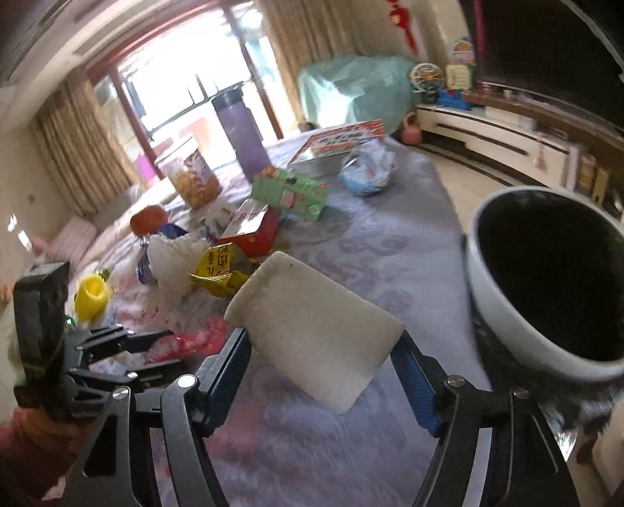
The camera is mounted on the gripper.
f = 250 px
camera to the white bin near (509,313) distance pls
Give it in metres.
=> about 0.093 metres
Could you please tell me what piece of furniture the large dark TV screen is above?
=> A low, long cabinet.
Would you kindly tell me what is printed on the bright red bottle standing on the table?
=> The standing bottle is purple, not red.
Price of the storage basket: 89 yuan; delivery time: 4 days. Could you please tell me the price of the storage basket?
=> 89 yuan.
If you measured straight from the tablecloth near (393,249) to the white bin near (509,313) with a ruler, what would you get, in metres?
=> about 0.108 metres
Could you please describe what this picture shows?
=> A gripper's black fingers are around a whitish block over a cloth-covered table cluttered with packets and wrappers, in a bright living room with curtained windows.
